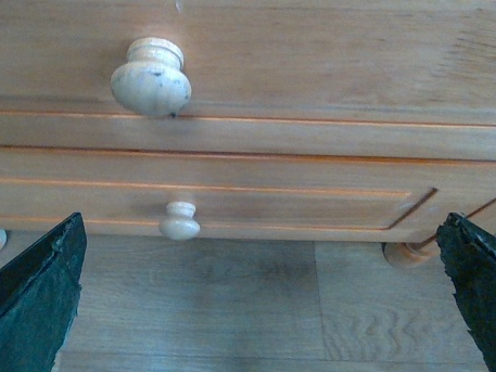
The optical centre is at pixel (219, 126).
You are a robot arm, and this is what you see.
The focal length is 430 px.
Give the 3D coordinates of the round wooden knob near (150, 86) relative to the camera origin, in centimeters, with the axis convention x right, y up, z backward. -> (-2.1, 1.2, -13.0)
